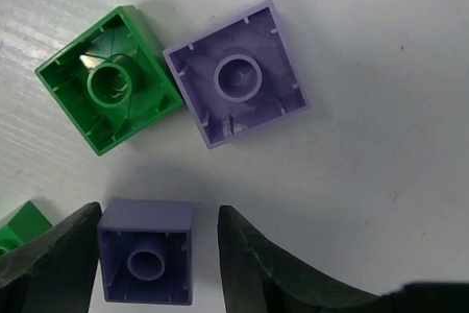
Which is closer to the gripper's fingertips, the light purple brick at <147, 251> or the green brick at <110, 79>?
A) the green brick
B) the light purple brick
B
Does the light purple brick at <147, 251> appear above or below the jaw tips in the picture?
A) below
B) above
A
